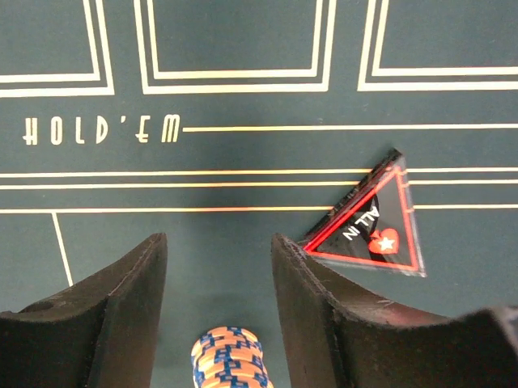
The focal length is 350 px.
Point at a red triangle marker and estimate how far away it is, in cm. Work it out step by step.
Pixel: (364, 236)
Opposite edges: (309, 231), (413, 212)
Span in pixels = sqrt((413 - 309)**2 + (231 - 212)**2) = 106 px
True span ~ 5.2 cm
Distance from the camera = focal length * true span / span in pixels = 350 * 5.2 / 106 = 17.2 cm
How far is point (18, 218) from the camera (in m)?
0.177
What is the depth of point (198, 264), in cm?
18.7
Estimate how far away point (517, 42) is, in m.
0.141
